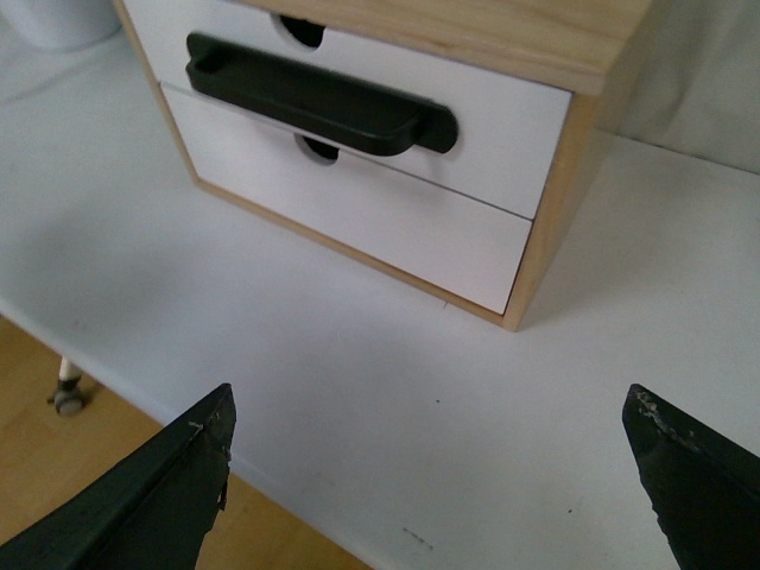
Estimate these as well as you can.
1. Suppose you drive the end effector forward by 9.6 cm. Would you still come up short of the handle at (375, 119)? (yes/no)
yes
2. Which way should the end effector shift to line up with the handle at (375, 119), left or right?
left
